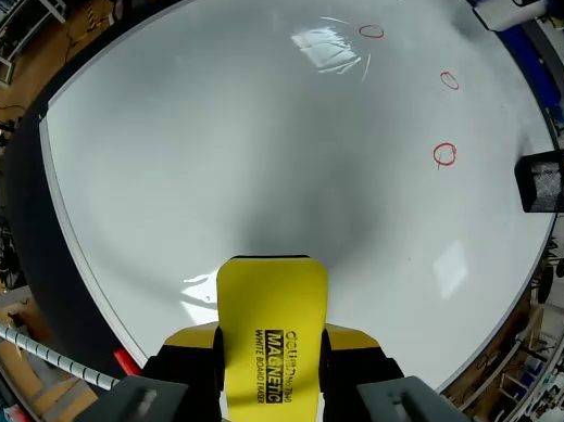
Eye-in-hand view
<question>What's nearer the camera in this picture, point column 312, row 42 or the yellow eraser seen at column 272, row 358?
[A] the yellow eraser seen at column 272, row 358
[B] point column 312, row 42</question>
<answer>A</answer>
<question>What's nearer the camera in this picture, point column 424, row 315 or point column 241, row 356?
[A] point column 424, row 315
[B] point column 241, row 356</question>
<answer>B</answer>
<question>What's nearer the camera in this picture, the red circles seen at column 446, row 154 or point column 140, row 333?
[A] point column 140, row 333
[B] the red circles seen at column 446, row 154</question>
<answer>A</answer>
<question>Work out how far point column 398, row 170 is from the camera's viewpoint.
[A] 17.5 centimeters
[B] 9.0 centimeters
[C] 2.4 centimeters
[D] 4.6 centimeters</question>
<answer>A</answer>
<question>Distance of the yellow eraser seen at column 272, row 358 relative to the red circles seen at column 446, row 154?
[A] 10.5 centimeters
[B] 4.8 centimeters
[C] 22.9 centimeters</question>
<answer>C</answer>
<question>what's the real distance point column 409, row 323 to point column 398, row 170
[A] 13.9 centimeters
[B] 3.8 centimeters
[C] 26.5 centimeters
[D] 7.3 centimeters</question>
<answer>A</answer>
